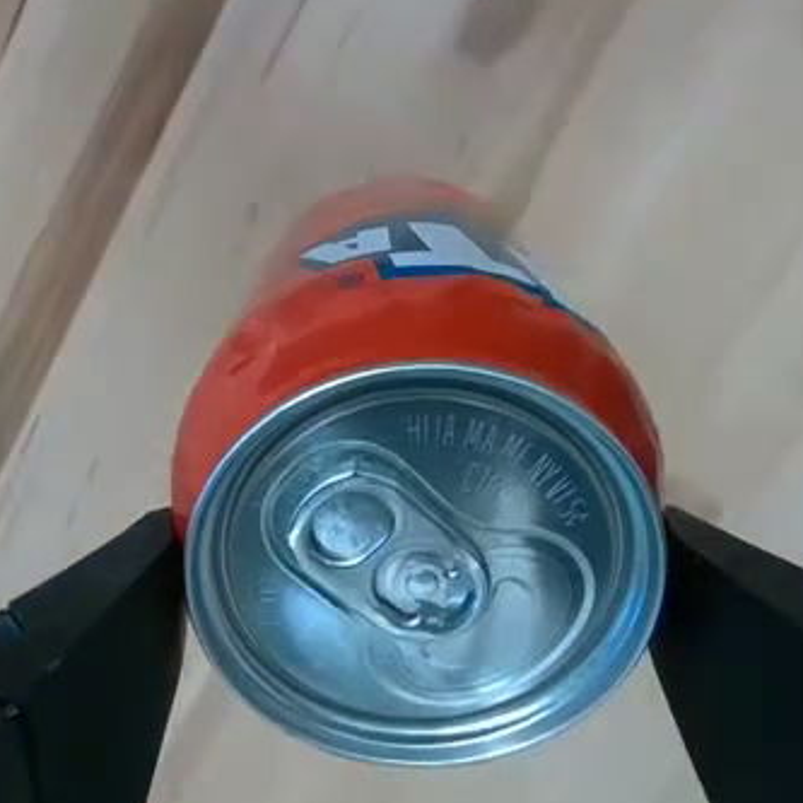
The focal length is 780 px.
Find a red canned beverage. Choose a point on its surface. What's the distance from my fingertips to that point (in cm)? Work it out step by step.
Where the fingertips would meet: pixel (415, 548), depth ≈ 11.0 cm
Red canned beverage: pixel (415, 461), depth ≈ 8.5 cm
Ahead = object depth - fingertip depth = 8.5 - 11.0 = -2.5 cm
Right of the fingertips ≈ -0.2 cm
Down from the fingertips ≈ -1.4 cm
Distance = sqrt(ahead^2 + right^2 + down^2) = sqrt((-2.5)^2 + (-0.2)^2 + (-1.4)^2) = 2.9 cm
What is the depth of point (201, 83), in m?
0.21
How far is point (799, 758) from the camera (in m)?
0.07
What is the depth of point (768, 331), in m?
0.25
